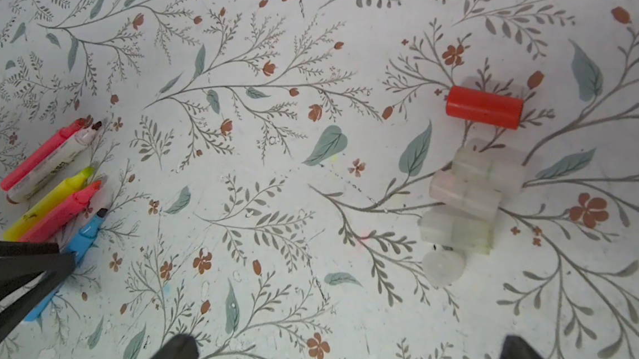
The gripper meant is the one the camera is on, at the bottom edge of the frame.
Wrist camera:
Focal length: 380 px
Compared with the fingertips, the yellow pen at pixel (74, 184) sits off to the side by 24.1 centimeters left.
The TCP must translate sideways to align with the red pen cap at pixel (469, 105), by 6.8 centimeters right.
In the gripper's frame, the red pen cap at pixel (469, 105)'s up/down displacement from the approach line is 1.4 centimeters up.
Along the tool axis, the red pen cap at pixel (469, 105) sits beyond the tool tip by 12.8 centimeters.
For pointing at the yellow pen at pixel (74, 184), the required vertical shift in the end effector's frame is down.
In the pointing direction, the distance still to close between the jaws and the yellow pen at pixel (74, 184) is 22.3 centimeters.
